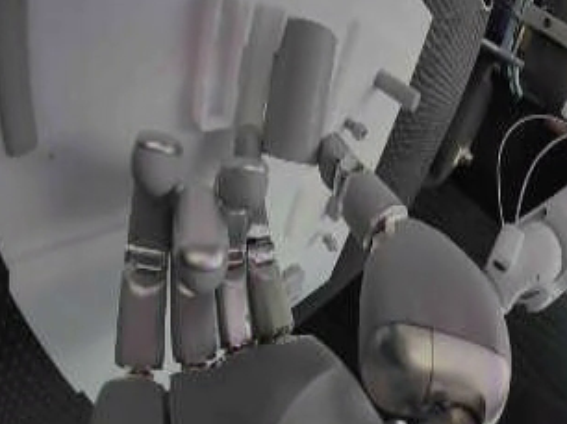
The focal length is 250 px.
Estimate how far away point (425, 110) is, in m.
0.400
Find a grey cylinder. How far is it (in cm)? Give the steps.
Position in the image: (301, 89)
Edges: (271, 86), (328, 95)
Apparent span = √((328 − 271)² + (95 − 86)²) = 58 px
Real span ≈ 3.0 cm
Depth = focal length × real span / apparent span = 250 × 3.0 / 58 = 12.9 cm
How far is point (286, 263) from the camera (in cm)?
28.2
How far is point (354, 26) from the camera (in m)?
0.168
